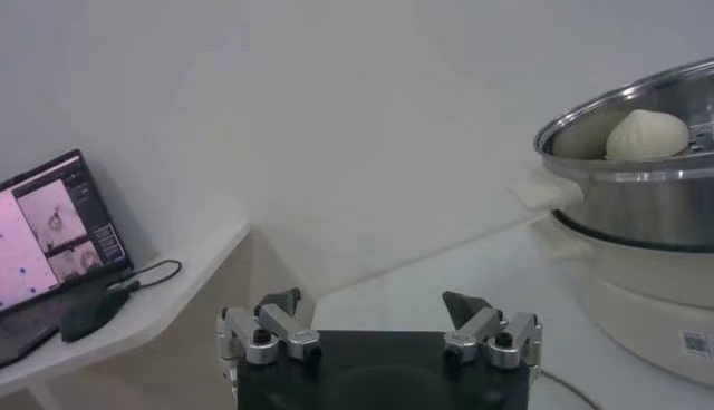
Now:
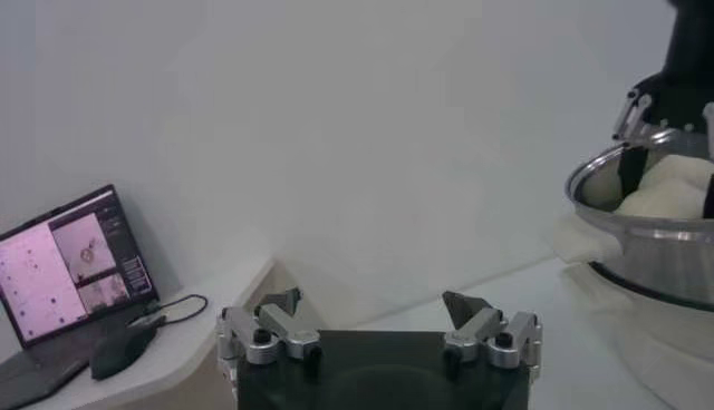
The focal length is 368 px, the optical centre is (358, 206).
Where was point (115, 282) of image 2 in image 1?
[87, 250]
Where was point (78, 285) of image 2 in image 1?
[48, 255]
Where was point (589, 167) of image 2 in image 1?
[560, 123]
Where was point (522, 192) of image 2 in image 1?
[498, 154]
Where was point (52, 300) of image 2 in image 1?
[22, 270]
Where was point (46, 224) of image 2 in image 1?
[9, 191]
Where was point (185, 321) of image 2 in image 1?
[158, 284]
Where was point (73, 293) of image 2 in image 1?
[43, 263]
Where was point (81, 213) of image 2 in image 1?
[47, 179]
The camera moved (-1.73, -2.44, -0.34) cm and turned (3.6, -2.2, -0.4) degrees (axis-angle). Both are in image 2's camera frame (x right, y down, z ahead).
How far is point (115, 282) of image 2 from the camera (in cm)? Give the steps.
Same point in image 1: (87, 250)
Lens distortion: small
Corrected for the turn = (87, 250) rotated by (-3.6, 2.2, 0.4) degrees = (105, 270)
Parallax in y = 270 - 282 = -12 px
Pixels from centre = 270 - 206 = 64 px
Depth = (focal length × move down - pixels from centre × move ahead) / parallax = (368 × (-2.44) - 64 × (-0.34)) / (-12) = (-897.92 - (-21.76)) / (-12) = -876.16 / (-12) = 73.0 cm
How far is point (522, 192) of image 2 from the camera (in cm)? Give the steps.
Same point in image 1: (498, 154)
Lens distortion: small
Corrected for the turn = (498, 154) rotated by (-3.6, 2.2, 0.4) degrees = (514, 178)
Parallax in y = 178 - 192 = -14 px
Pixels from centre = 178 - 206 = -28 px
Depth = (focal length × move down - pixels from centre × move ahead) / parallax = (368 × (-2.44) - (-28) × (-0.34)) / (-14) = (-897.92 - 9.52) / (-14) = -907.44 / (-14) = 64.8 cm
